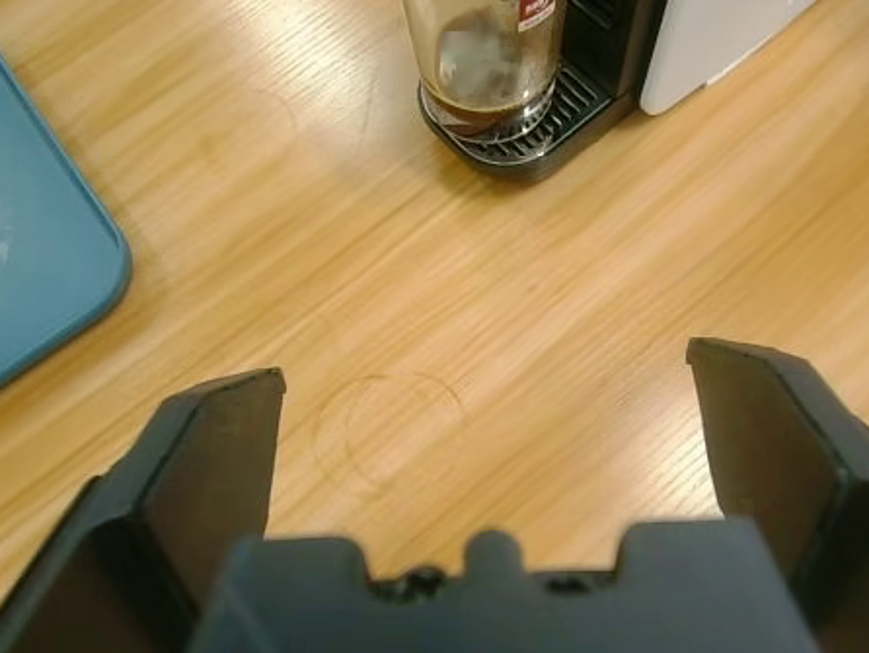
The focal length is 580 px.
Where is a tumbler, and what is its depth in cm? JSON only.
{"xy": [482, 24], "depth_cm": 22.0}
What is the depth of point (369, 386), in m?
0.284
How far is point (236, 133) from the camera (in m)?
0.325
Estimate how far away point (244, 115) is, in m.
0.328
